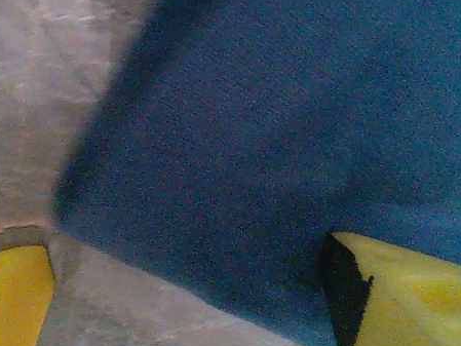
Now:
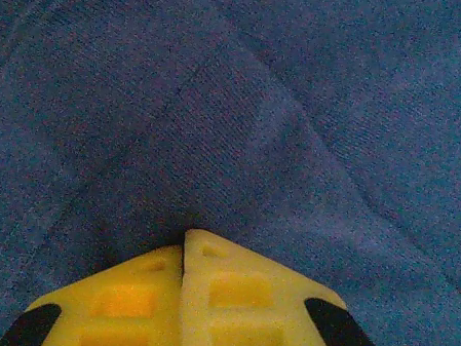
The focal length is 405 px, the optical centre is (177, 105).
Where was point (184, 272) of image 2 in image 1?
on the gripper
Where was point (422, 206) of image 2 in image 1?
out of view
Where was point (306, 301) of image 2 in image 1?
on the gripper
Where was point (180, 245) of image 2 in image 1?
on the gripper
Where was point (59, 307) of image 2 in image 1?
on the gripper
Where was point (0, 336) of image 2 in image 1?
on the gripper
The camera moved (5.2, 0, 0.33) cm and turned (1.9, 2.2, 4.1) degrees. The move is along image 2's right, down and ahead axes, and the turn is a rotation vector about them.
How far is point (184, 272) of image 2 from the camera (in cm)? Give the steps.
Same point in image 1: it moves with the camera, so can't triangulate
Depth ≈ 7.2 cm
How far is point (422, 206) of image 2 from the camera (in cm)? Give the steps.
Same point in image 1: out of view, so can't triangulate
Depth ≈ 9.9 cm
